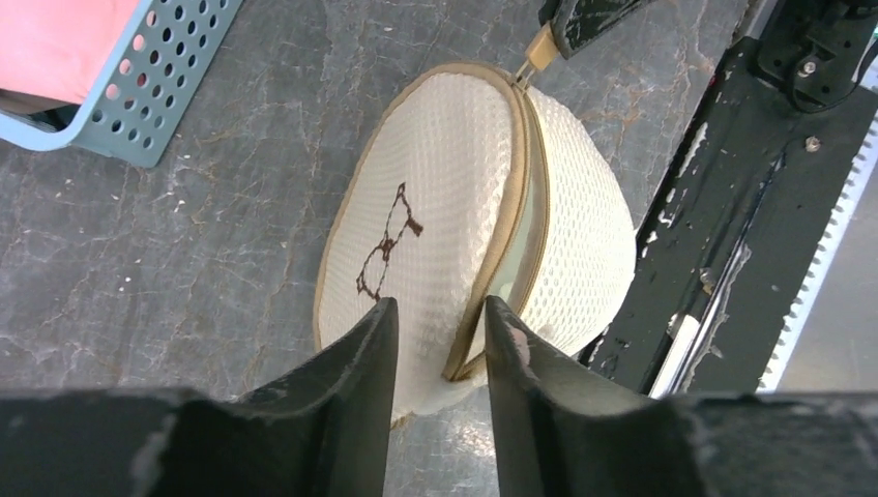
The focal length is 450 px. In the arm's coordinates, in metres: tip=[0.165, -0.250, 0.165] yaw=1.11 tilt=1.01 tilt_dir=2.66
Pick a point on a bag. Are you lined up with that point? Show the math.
Bag: at (483, 212)
Where the gripper would land if lowered straight down: (440, 305)
Error right in the picture ≈ 0.014 m
Error up in the picture ≈ 0.030 m
Picture right, in the arm's axes = (cos(yaw), sin(yaw)) = (cos(1.11), sin(1.11)) = (0.445, 0.896)
Picture up, in the arm's axes = (-sin(yaw), cos(yaw)) = (-0.896, 0.445)
Move = error right × picture right + error up × picture up = 0.014 × (0.445, 0.896) + 0.030 × (-0.896, 0.445) = (-0.021, 0.026) m
Target = tip + move = (0.165, -0.250) + (-0.021, 0.026) = (0.144, -0.224) m
Length of the move = √((-0.021)² + 0.026²) = 0.033 m
Lined up (within 0.02 m)? 0.033 ≥ 0.02, so no
